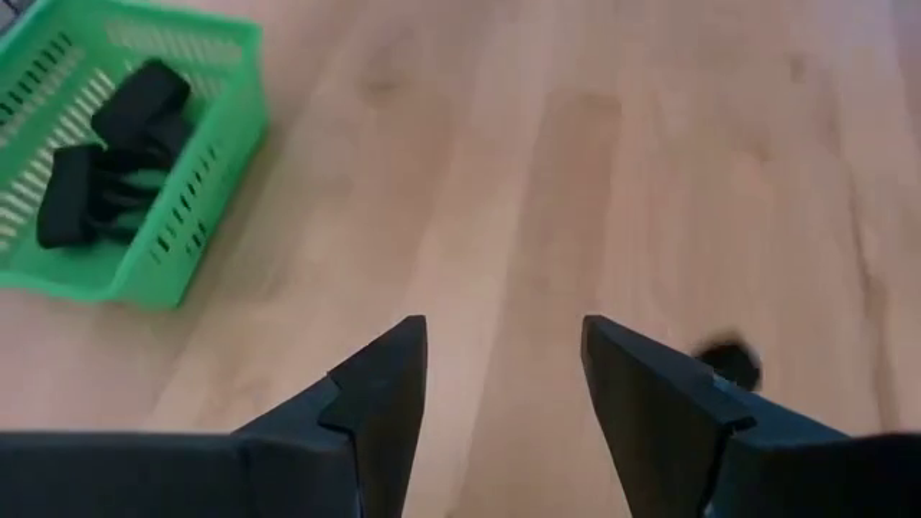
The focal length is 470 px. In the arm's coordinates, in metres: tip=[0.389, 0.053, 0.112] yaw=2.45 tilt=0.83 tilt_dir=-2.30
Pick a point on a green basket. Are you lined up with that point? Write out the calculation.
Green basket: at (78, 43)
Where the gripper would land if lowered vertically: (478, 423)
Gap right in the image ≈ -0.214 m
Gap up in the image ≈ 0.184 m
Image right, in the arm's axes = (cos(yaw), sin(yaw)) = (cos(2.45), sin(2.45)) = (-0.770, 0.638)
Image up, in the arm's axes = (-sin(yaw), cos(yaw)) = (-0.638, -0.770)
Move = gap right × image right + gap up × image up = -0.214 × (-0.770, 0.638) + 0.184 × (-0.638, -0.770) = (0.047, -0.278) m
Target = tip + move = (0.389, 0.053) + (0.047, -0.278) = (0.436, -0.225) m
Length of the move = √(0.047² + (-0.278)²) = 0.282 m
Lined up (within 0.02 m)? 0.282 ≥ 0.02, so no
